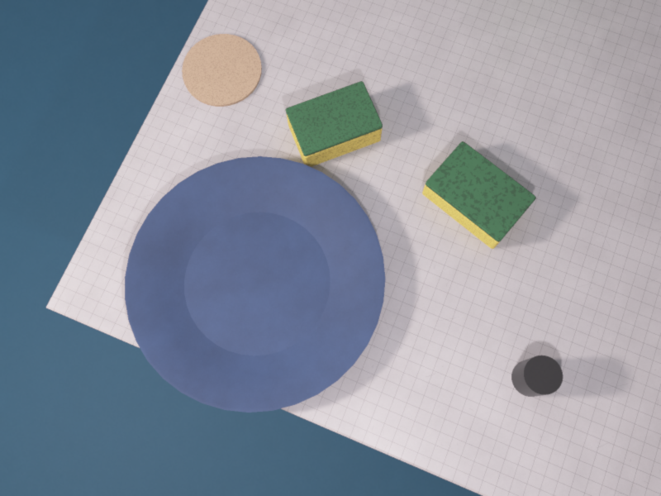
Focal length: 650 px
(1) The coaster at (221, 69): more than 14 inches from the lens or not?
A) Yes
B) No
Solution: A
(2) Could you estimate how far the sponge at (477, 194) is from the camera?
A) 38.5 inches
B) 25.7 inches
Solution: B
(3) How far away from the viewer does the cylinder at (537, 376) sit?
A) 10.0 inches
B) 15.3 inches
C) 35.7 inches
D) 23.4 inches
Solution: D
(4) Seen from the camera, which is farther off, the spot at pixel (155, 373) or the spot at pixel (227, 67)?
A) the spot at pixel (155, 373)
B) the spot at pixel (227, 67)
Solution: A
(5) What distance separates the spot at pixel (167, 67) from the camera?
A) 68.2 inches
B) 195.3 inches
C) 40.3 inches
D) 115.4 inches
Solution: A
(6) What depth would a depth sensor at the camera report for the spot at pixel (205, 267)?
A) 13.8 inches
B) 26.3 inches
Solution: B
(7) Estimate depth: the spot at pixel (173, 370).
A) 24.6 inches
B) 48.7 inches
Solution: A
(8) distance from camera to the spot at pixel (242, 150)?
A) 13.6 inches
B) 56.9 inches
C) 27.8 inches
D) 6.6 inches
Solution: C
